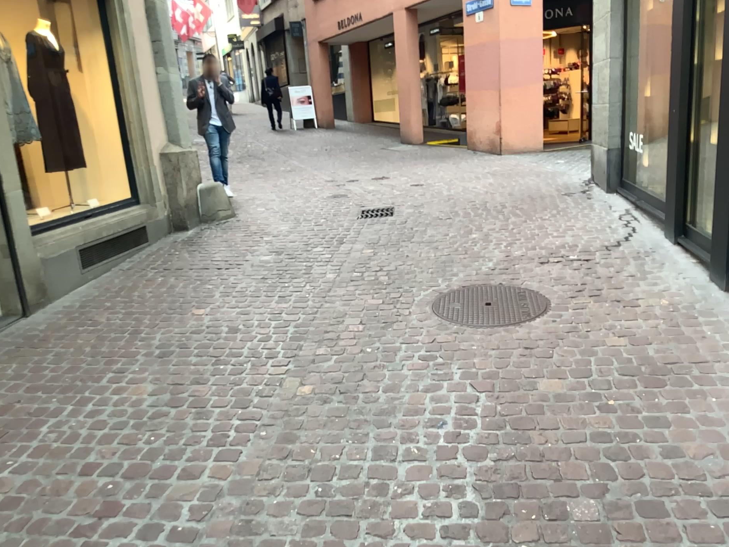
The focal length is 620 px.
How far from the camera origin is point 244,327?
3.83 m

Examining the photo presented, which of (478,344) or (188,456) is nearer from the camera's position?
(188,456)

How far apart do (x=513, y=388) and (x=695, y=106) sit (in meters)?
2.74

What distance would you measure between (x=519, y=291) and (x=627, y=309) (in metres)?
0.69

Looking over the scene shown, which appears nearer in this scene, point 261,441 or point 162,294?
point 261,441

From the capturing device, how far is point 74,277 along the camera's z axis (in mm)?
4693

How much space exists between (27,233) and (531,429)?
3.61 meters

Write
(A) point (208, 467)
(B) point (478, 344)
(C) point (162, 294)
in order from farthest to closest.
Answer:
(C) point (162, 294) > (B) point (478, 344) > (A) point (208, 467)

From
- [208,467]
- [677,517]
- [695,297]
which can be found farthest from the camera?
[695,297]

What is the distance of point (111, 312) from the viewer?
166 inches

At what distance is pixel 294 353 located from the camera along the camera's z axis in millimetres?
3410

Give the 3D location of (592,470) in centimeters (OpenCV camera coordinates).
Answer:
(80, 69, 219)

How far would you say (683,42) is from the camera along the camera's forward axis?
4.29 m

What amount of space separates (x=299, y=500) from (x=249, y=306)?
2105 millimetres

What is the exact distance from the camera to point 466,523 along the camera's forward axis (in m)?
2.01

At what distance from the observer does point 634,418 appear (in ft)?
8.09

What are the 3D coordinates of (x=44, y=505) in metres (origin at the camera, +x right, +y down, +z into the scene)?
(-1.19, 0.86, 2.29)

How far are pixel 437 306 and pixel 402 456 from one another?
1601 millimetres

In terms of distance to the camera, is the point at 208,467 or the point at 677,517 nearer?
the point at 677,517

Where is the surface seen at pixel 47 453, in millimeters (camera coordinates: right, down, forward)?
(-1351, 766, 2626)

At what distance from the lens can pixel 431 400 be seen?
2.78 meters

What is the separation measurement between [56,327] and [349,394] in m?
2.24

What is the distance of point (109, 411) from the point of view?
2.93m
